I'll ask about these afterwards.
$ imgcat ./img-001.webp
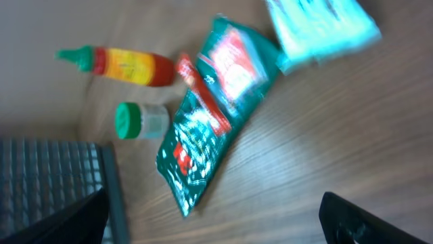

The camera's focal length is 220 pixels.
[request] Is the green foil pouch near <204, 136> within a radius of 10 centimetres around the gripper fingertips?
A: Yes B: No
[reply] B
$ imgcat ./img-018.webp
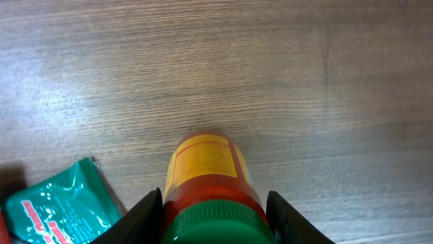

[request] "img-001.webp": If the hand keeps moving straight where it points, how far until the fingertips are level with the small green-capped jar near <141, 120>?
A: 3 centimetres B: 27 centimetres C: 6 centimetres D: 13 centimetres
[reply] B
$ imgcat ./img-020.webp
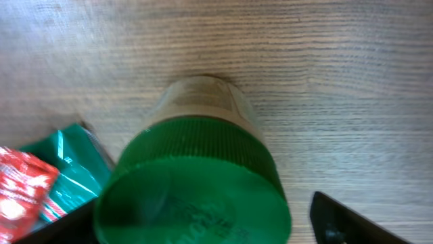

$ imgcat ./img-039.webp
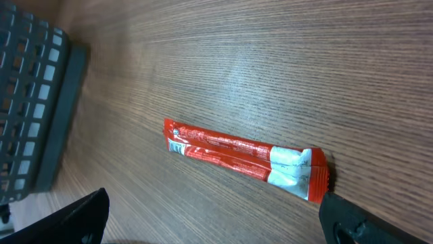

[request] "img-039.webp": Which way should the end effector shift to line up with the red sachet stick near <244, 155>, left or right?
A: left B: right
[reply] B
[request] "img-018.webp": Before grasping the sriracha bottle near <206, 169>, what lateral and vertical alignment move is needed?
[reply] 0 centimetres left / 1 centimetre up
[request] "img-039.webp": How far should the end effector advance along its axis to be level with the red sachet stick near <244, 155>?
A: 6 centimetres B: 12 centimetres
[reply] A
